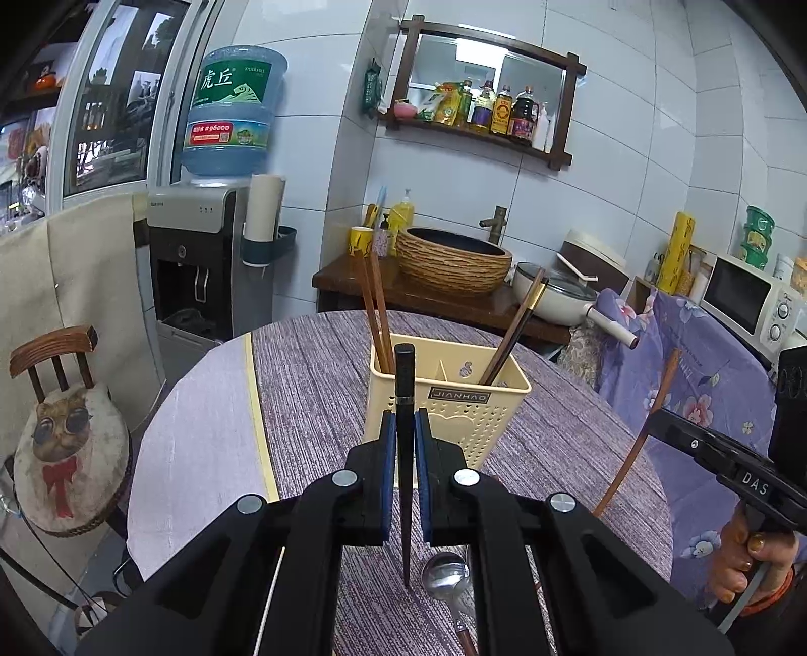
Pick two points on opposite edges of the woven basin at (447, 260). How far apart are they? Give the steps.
True size ~ 34.1 cm
Opposite edges: (396, 247), (504, 276)
Apparent size = sqrt((504 - 396)**2 + (276 - 247)**2) = 112 px
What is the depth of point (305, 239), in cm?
88.5
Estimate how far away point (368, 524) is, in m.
0.067
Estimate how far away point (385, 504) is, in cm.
7.3
